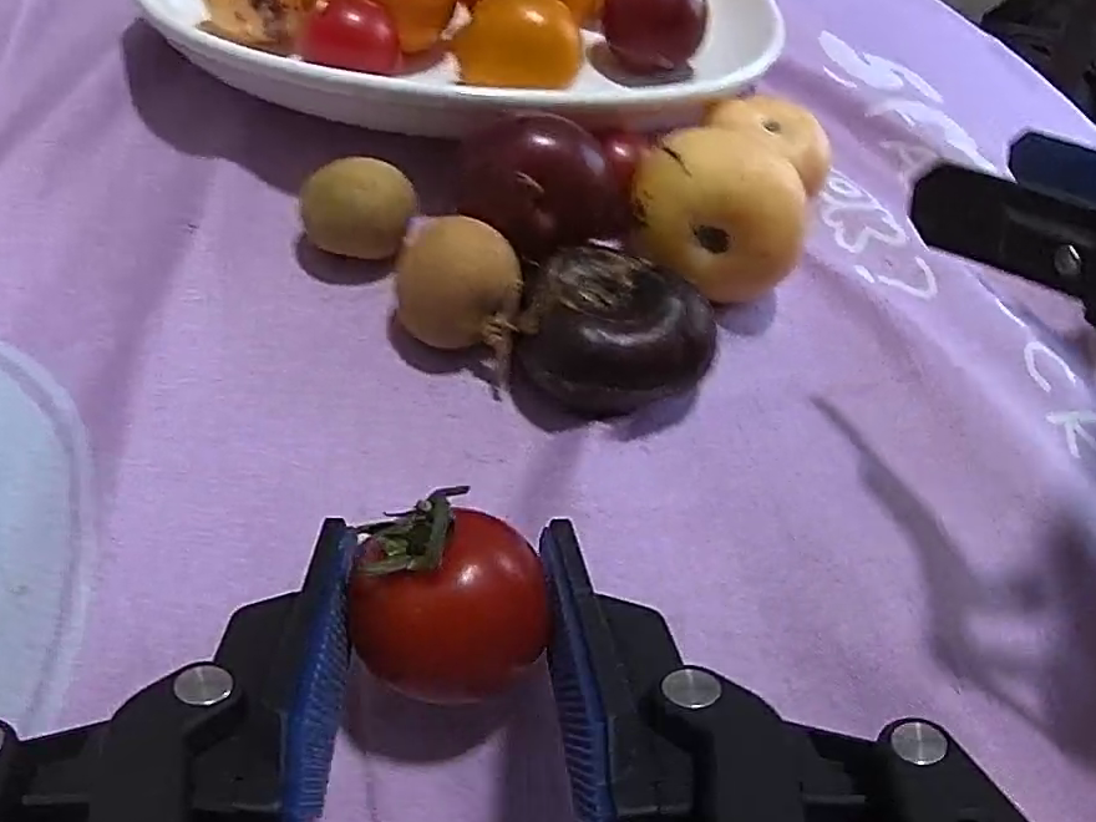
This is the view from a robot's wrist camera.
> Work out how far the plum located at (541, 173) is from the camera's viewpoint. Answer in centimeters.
Estimated at 17.2 cm.
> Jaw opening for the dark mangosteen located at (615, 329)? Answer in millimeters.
About 42 mm, judging by the image.
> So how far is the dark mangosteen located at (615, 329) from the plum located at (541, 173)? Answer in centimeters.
Around 4.1 cm, point to point.
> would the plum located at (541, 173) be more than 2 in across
No
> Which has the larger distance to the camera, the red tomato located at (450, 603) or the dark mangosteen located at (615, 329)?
The dark mangosteen is further.
